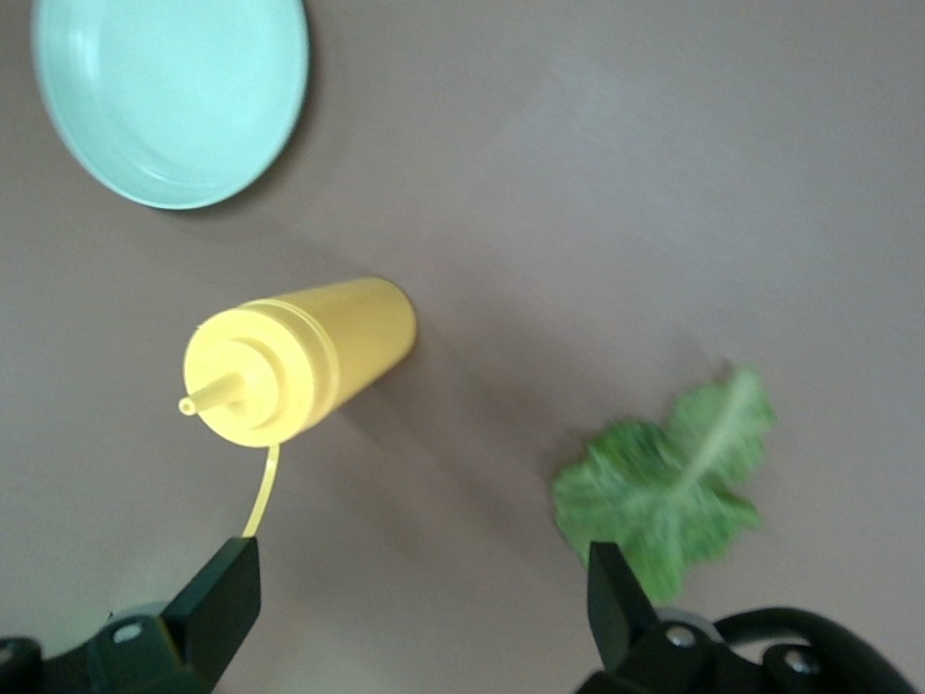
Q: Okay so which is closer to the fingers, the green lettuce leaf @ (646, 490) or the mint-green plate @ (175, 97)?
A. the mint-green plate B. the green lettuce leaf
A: B.
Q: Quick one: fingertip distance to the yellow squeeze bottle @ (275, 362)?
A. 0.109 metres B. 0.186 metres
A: A.
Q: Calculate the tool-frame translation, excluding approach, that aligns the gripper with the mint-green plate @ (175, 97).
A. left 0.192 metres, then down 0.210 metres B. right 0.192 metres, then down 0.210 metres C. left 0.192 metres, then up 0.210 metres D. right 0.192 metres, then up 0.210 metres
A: C.
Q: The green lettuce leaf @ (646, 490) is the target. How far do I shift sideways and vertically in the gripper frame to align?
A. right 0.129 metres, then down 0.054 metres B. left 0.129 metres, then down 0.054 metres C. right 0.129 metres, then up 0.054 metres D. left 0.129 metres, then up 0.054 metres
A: A.
